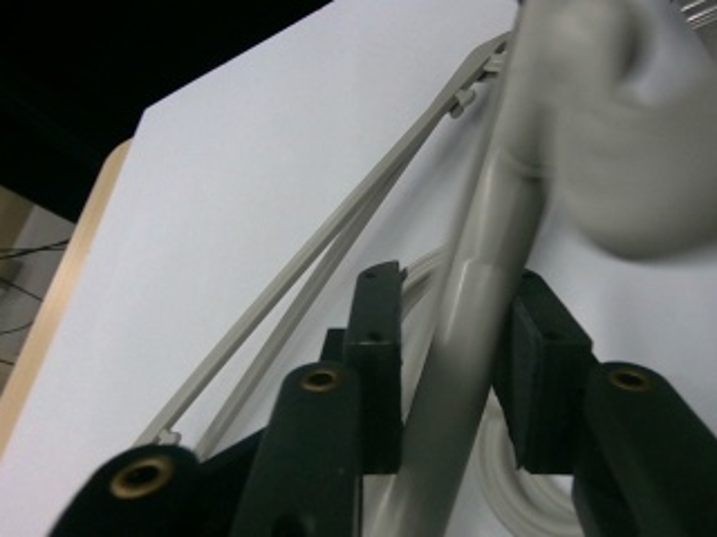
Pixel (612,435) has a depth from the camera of 0.059 metres.
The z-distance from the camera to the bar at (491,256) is 0.085 metres.
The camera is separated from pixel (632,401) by 0.063 metres.
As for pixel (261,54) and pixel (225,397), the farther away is pixel (261,54).
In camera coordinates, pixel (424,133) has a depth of 0.260 metres.
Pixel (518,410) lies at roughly 0.080 metres from the camera.
